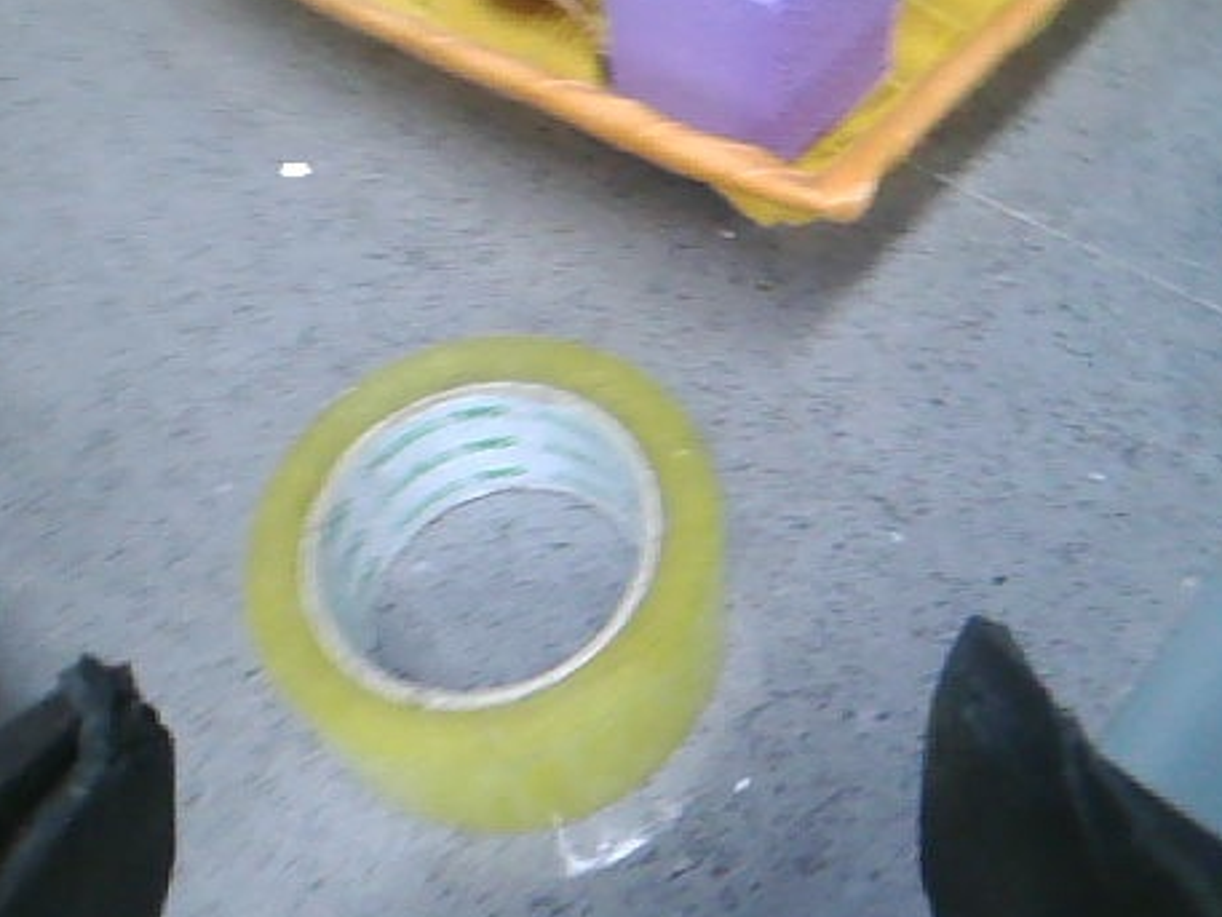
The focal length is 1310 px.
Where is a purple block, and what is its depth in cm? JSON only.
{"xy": [750, 6], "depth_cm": 33.4}
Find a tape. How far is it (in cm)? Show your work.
Position in the image: (463, 421)
Edges: (483, 338), (483, 830)
Apparent size = 830 - 338 = 492 px
Physical size ≈ 11.8 cm
Distance = focal length · physical size / apparent size = 1310 · 11.8 / 492 = 31.4 cm
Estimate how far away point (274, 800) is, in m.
0.32
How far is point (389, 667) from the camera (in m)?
0.34
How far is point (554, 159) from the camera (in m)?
0.42
